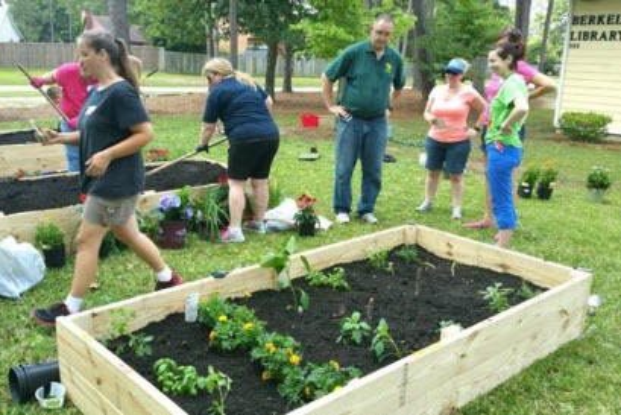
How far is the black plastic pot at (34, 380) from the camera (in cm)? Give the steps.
Opposite edges: (7, 380), (60, 380)
True size ≈ 24.9 cm
Size in the image = 60 - 7 = 53 px
Focal length ≈ 610 px
Depth = focal length · true size / size in the image = 610 · 24.9 / 53 = 286.6 cm
